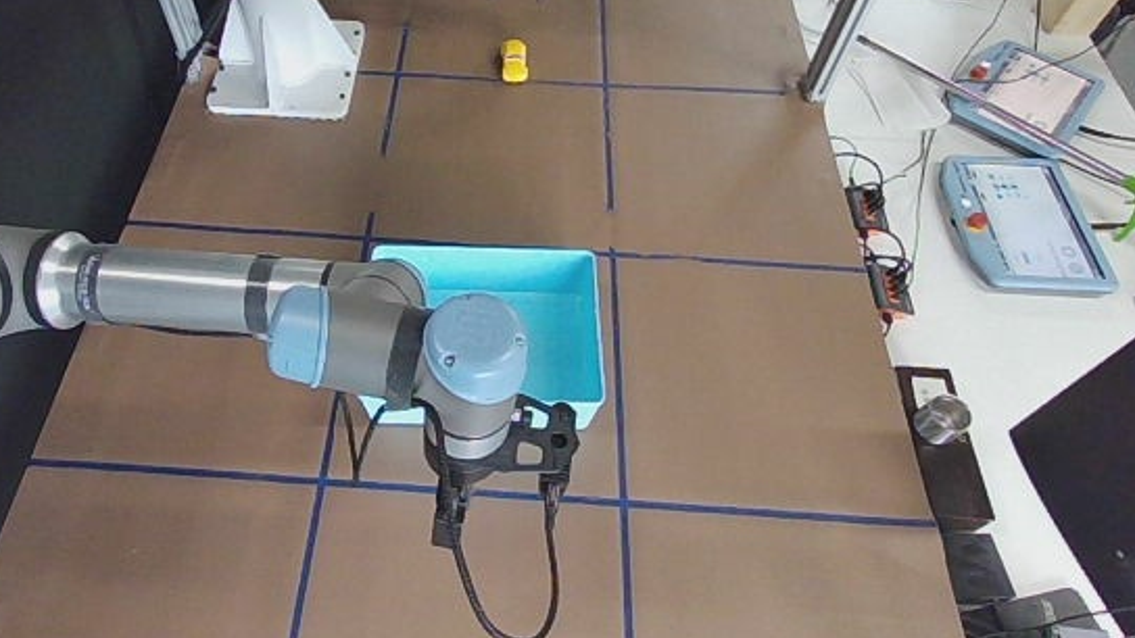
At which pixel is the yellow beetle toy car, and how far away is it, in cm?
(514, 51), 147.1 cm
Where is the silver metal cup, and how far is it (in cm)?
(937, 420), 108.3 cm
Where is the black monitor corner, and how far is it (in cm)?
(1081, 445), 89.9 cm
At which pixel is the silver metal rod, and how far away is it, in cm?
(1002, 111), 149.9 cm
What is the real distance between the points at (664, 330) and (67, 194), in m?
0.985
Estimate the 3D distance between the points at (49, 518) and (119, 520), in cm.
9.3
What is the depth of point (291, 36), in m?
1.363
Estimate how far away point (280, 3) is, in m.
1.304
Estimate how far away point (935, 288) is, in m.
1.323
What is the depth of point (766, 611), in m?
0.932
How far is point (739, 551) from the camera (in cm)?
97.5
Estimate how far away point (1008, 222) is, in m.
1.373
